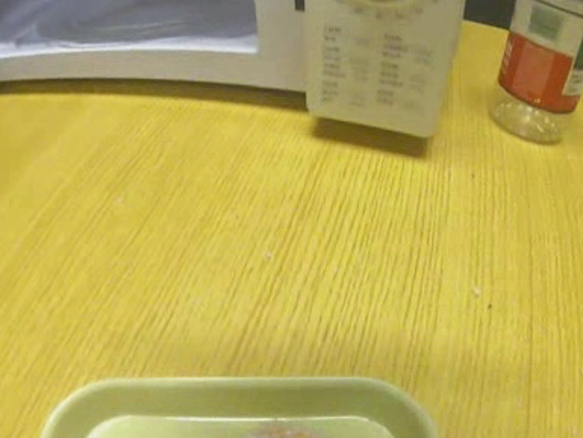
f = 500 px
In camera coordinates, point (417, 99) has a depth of 27 centimeters.
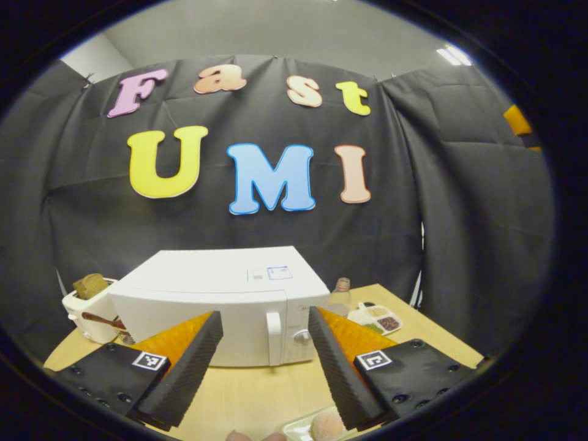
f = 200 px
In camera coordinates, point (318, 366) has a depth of 36 centimeters.
